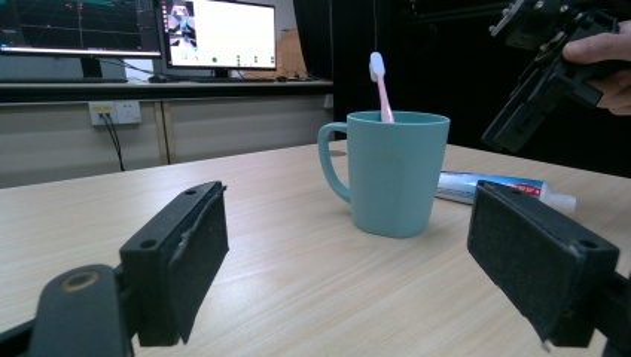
Is a small leftward camera yaw a good way to centre the tube?
no
To hold on to the tube for as long as possible while panning, which way should the camera go, left or right?
right
